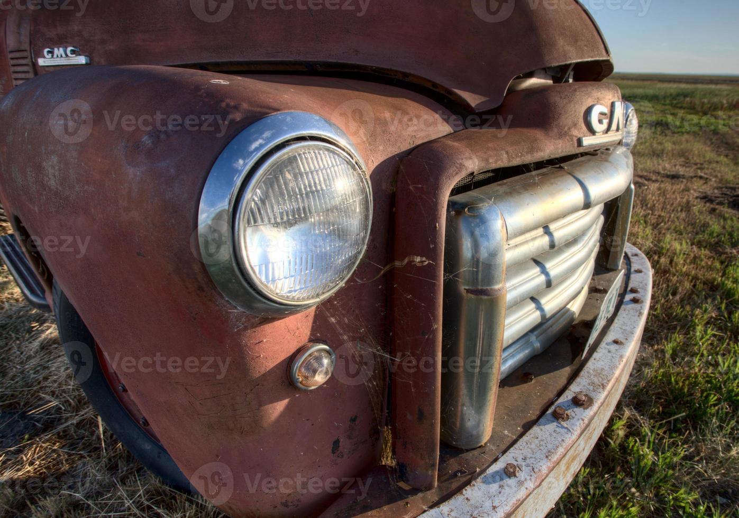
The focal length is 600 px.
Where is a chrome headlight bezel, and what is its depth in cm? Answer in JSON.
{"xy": [238, 185], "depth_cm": 62.2}
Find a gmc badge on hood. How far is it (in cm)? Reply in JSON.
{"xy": [63, 57], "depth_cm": 116.0}
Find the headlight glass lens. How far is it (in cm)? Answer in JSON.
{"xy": [303, 223], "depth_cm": 66.3}
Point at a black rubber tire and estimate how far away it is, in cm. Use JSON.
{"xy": [108, 398], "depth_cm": 122.3}
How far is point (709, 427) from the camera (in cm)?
129.4
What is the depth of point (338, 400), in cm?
81.0
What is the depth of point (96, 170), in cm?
72.0
